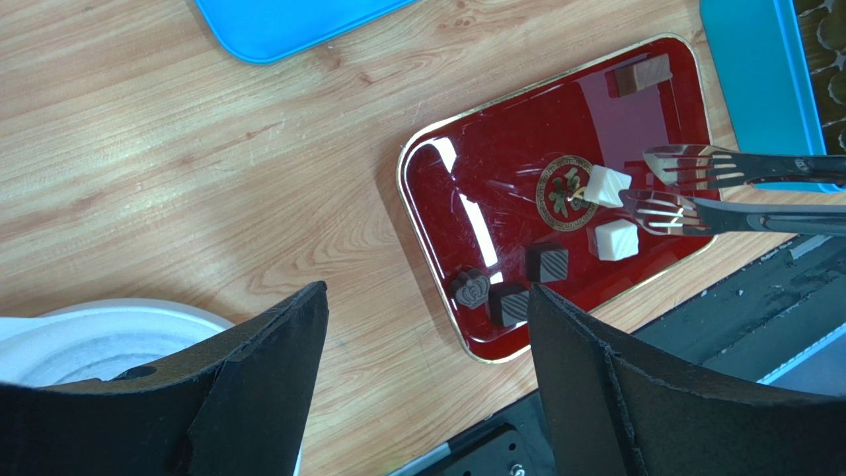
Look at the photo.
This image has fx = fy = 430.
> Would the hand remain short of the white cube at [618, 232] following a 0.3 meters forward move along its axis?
No.
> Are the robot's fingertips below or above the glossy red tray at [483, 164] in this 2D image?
Below.
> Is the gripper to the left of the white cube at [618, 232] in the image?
Yes.
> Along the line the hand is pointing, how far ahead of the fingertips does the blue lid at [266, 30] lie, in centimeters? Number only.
16.0
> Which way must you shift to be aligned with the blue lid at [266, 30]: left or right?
left
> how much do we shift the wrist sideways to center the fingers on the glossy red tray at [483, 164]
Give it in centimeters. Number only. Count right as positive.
3.6
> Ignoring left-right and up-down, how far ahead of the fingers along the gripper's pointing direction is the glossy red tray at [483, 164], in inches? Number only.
5.7
